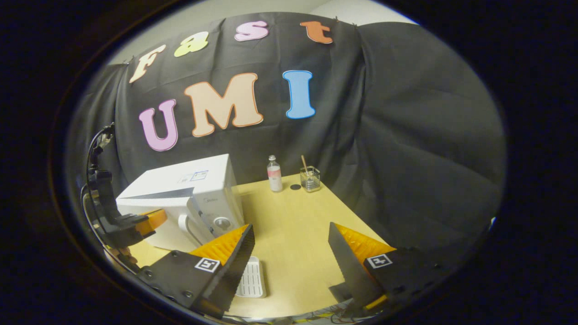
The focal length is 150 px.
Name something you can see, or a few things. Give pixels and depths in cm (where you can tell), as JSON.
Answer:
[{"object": "white ridged tray", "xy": [252, 276]}, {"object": "microwave", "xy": [197, 189], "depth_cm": 28.7}, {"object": "small bottle", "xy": [273, 174], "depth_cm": 66.7}, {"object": "dark disc", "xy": [295, 186], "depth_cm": 73.5}]

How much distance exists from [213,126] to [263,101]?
273mm

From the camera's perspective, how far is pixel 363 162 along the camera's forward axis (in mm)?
873

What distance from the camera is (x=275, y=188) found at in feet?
2.26

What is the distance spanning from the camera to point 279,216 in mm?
522

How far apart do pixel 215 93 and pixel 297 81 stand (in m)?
0.40

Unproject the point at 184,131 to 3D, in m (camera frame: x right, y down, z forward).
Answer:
(-0.515, -0.177, 0.579)

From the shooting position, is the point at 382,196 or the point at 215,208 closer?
the point at 215,208

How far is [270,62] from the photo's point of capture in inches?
22.11

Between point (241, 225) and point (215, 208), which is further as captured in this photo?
point (241, 225)

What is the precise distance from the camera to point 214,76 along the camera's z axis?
51.5 cm

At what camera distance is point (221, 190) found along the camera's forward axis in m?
0.30

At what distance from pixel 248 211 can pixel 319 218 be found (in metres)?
0.29

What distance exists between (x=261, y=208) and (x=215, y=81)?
2.272 feet

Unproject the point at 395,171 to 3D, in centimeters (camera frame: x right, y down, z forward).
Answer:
(58.6, 4.9, 66.0)

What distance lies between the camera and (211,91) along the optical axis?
0.54 metres

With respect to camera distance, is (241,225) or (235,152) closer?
(241,225)

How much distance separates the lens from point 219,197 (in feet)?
1.00
